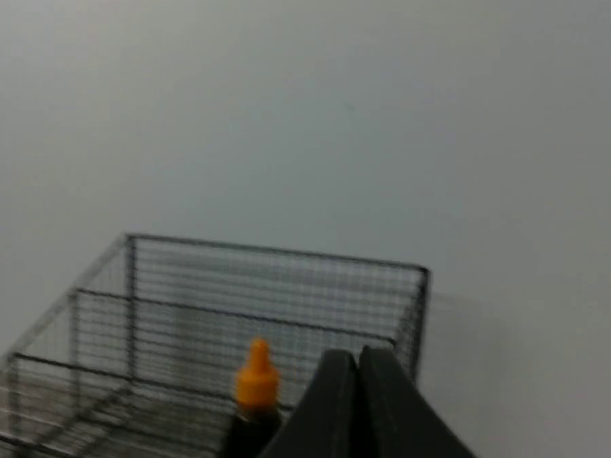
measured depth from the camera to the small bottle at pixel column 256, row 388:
18.2 inches
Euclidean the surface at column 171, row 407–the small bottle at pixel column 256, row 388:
15.5 inches
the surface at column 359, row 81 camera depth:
25.0 inches
